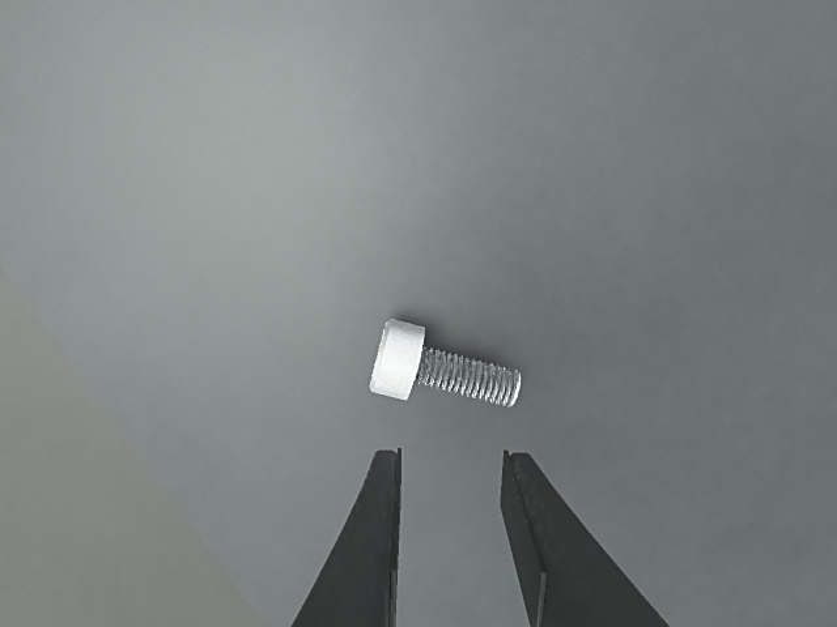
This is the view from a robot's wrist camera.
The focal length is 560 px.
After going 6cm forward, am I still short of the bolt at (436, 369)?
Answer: no
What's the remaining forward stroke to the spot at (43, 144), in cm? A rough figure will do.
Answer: about 5cm
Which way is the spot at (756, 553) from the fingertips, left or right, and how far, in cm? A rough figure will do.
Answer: 11cm right
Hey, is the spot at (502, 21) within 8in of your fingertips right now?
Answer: yes
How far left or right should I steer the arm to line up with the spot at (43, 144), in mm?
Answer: 117mm left
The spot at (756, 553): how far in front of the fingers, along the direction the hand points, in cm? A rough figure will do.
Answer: about 6cm
